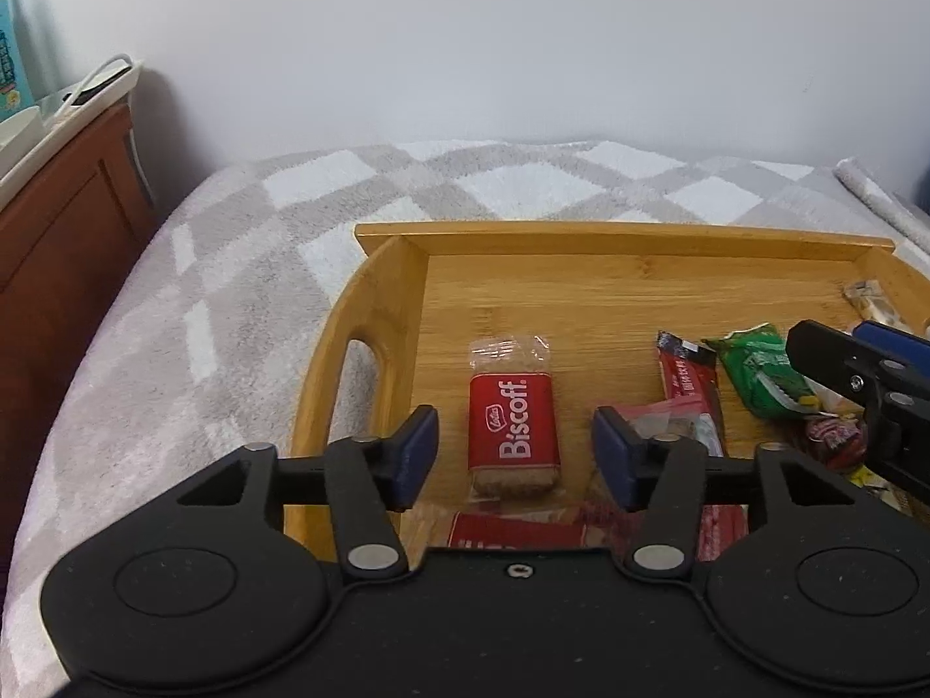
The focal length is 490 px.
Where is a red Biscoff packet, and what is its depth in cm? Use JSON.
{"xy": [513, 439], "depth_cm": 18.8}
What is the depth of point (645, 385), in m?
0.219
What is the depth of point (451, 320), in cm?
24.4
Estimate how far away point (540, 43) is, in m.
0.396
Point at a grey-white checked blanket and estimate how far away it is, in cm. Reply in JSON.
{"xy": [194, 365], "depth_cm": 23.0}
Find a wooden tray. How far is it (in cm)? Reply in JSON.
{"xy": [596, 288], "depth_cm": 26.3}
